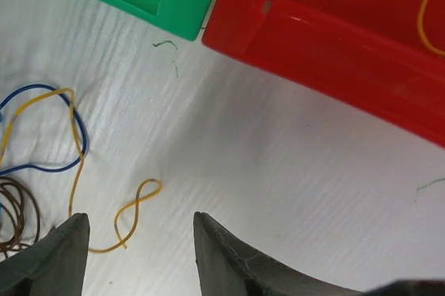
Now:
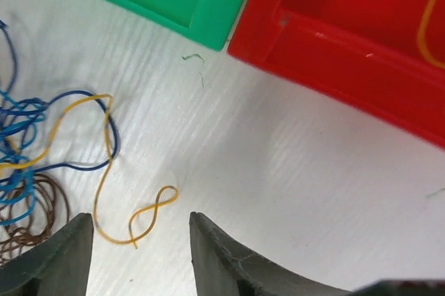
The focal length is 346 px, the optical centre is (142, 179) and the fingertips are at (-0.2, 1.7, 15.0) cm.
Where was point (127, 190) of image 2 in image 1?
[101, 191]
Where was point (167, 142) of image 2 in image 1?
[141, 137]
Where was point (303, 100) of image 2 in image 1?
[286, 92]
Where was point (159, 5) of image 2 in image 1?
out of view
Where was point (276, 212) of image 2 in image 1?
[260, 208]
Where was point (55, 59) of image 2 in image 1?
[9, 48]
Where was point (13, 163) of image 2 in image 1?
out of view
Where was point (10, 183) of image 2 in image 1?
out of view
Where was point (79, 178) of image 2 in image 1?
[47, 180]
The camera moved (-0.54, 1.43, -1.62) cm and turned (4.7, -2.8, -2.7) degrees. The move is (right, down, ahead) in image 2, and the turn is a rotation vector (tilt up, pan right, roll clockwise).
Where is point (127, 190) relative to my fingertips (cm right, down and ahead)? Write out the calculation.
Match in image 1: (101, 191)
Lens distortion: small
With the camera's turn undone = (101, 191) rotated by (-4.7, 2.8, 2.7) degrees = (117, 218)
Disparity in y = 218 - 190 = 28 px
Pixels from centre = 218 - 179 = 39 px
Depth = (focal length * move down - pixels from centre * move ahead) / disparity = (346 * 1.43 - 39 * (-1.62)) / 28 = (494.78 - (-63.18)) / 28 = 557.96 / 28 = 19.9 cm
Right of the camera = (x - centre x) * depth / focal length = (127 - 142) * 19.9 / 346 = -0.9 cm
Down from the camera = (y - centre y) * depth / focal length = (190 - 179) * 19.9 / 346 = 0.6 cm
From the fingertips = (right, down, depth) - fingertips = (-0.9, 0.6, 19.9) - (-0.2, 1.7, 15.0) = (-0.7, -1.1, 4.9) cm
Between the fingers? no
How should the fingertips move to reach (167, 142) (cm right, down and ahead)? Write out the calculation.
Match in image 1: (141, 137)
Lens distortion: small
With the camera's turn undone = (141, 137) rotated by (-4.7, 2.8, 2.7) degrees = (159, 166)
Disparity in y = 166 - 142 = 24 px
Pixels from centre = 166 - 179 = -13 px
Depth = (focal length * move down - pixels from centre * move ahead) / disparity = (346 * 1.43 - (-13) * (-1.62)) / 24 = (494.78 - 21.06) / 24 = 473.72 / 24 = 19.7 cm
Right of the camera = (x - centre x) * depth / focal length = (167 - 142) * 19.7 / 346 = 1.4 cm
Down from the camera = (y - centre y) * depth / focal length = (142 - 179) * 19.7 / 346 = -2.1 cm
From the fingertips = (right, down, depth) - fingertips = (1.4, -2.1, 19.7) - (-0.2, 1.7, 15.0) = (1.6, -3.8, 4.7) cm
Between the fingers? no
